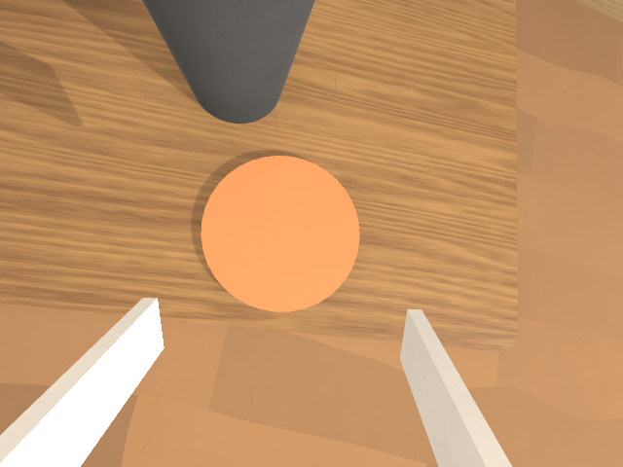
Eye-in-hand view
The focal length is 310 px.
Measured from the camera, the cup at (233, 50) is 134 mm away.
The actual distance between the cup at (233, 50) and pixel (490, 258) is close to 214 mm.
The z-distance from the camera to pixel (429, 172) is 234 mm.
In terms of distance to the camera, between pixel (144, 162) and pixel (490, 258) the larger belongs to pixel (490, 258).
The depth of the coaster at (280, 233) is 203 mm.
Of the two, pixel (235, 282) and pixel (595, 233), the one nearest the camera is pixel (235, 282).
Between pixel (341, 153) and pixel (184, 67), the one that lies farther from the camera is pixel (341, 153).
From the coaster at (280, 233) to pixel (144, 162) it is 97 mm.
